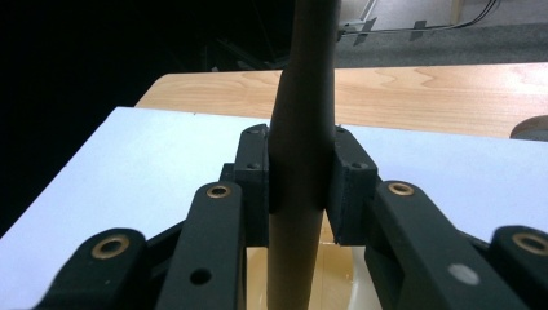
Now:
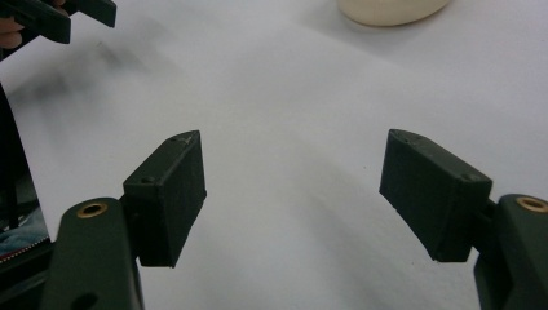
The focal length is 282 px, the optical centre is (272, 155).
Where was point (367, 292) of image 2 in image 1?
out of view
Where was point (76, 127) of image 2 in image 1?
out of view
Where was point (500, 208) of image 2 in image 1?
on the gripper
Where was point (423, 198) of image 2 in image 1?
on the gripper
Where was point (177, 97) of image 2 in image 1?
out of view
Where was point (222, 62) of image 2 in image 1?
out of view
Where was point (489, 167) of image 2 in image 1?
out of view
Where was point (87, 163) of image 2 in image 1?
out of view
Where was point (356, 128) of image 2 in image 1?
out of view
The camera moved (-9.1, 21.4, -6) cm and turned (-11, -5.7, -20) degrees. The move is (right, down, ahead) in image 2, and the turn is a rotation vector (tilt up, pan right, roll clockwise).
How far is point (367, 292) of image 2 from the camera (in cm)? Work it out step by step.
Match in image 1: out of view, so can't triangulate
Estimated depth ≈ 13.1 cm
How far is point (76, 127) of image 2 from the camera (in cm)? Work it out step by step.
Match in image 1: out of view, so can't triangulate
Estimated depth ≈ 28.5 cm
